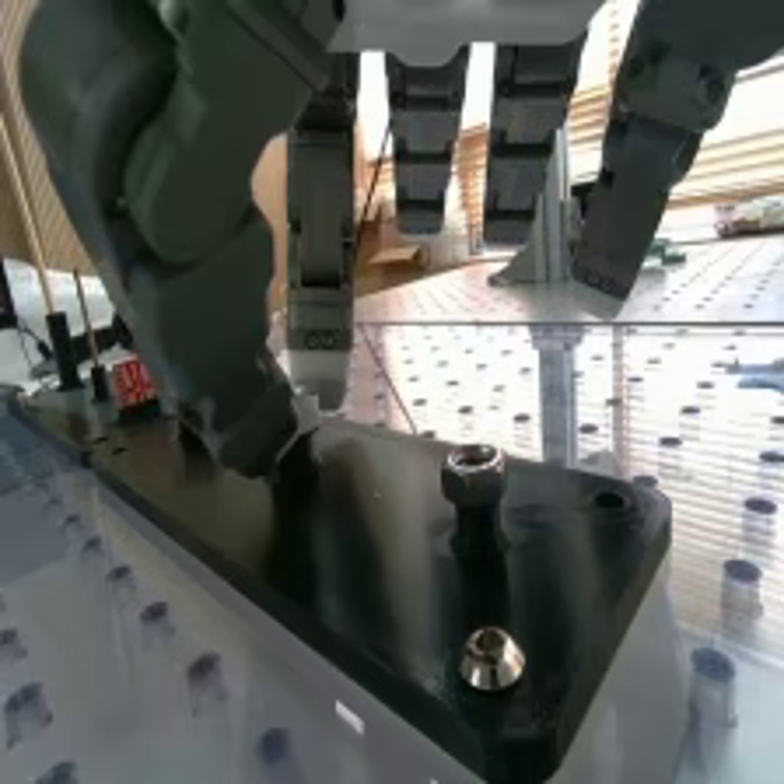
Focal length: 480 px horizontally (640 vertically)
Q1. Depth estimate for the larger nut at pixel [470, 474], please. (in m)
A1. 0.094 m

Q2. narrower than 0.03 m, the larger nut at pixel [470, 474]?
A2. yes

